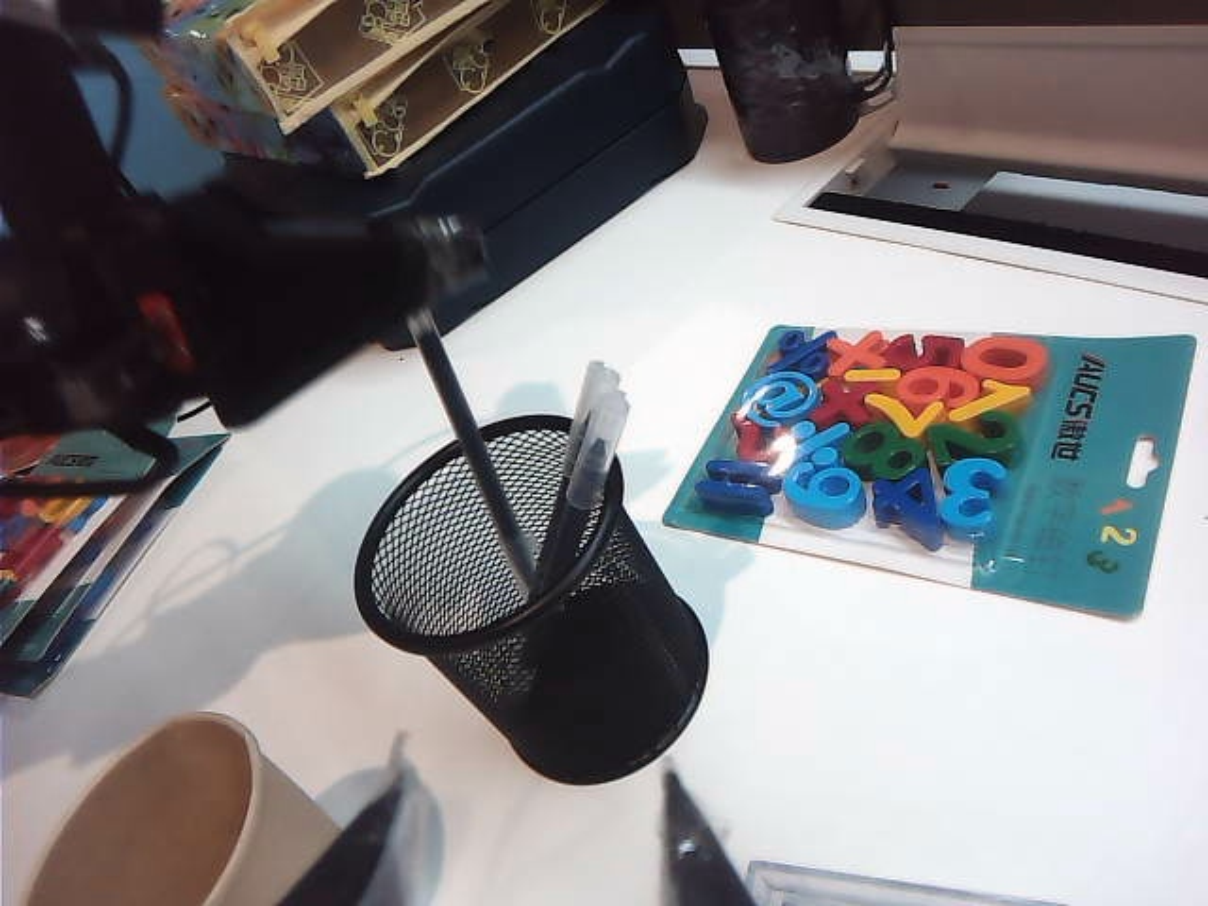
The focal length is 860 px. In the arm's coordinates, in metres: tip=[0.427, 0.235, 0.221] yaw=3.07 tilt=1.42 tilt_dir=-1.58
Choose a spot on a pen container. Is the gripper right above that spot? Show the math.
Pen container: pixel (589, 669)
Where the gripper would land: below the picture
Gap right in the picture: about -0.048 m
Gap up in the picture: about 0.108 m
Picture right, in the arm's axes = (cos(yaw), sin(yaw)) = (cos(3.07), sin(3.07)) = (-0.997, 0.072)
Picture up, in the arm's axes = (-sin(yaw), cos(yaw)) = (-0.072, -0.997)
Move = gap right * picture right + gap up * picture up = -0.048 * (-0.997, 0.072) + 0.108 * (-0.072, -0.997) = (0.040, -0.111) m
Target = tip + move = (0.427, 0.235) + (0.040, -0.111) = (0.467, 0.124) m
Distance to move = sqrt(0.040^2 + (-0.111)^2) = 0.118 m
Lined up (within 0.02 m)? 0.118 >= 0.02, so no
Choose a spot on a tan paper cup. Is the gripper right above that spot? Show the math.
Tan paper cup: pixel (195, 822)
Where the gripper would land: below the picture
Gap right in the picture: about -0.180 m
Gap up in the picture: about 0.079 m
Picture right, in the arm's axes = (cos(yaw), sin(yaw)) = (cos(3.07), sin(3.07)) = (-0.997, 0.072)
Picture up, in the arm's axes = (-sin(yaw), cos(yaw)) = (-0.072, -0.997)
Move = gap right * picture right + gap up * picture up = -0.180 * (-0.997, 0.072) + 0.079 * (-0.072, -0.997) = (0.174, -0.092) m
Target = tip + move = (0.427, 0.235) + (0.174, -0.092) = (0.601, 0.143) m
Distance to move = sqrt(0.174^2 + (-0.092)^2) = 0.197 m
Lined up (within 0.02 m)? 0.197 >= 0.02, so no
